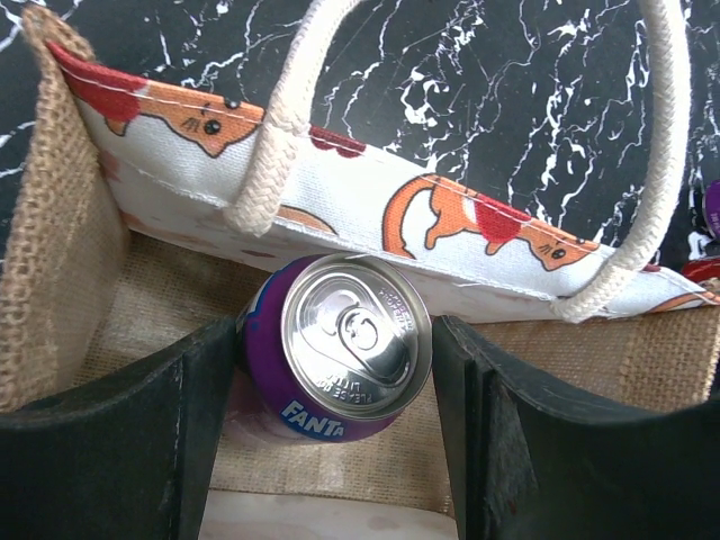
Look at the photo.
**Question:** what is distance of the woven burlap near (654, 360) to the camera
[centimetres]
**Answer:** 15.8 centimetres

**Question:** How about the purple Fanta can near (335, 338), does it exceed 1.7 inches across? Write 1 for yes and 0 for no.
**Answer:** 1

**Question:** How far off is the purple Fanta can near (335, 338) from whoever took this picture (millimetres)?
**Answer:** 124 millimetres

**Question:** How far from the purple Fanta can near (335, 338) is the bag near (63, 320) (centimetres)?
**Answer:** 7.8 centimetres

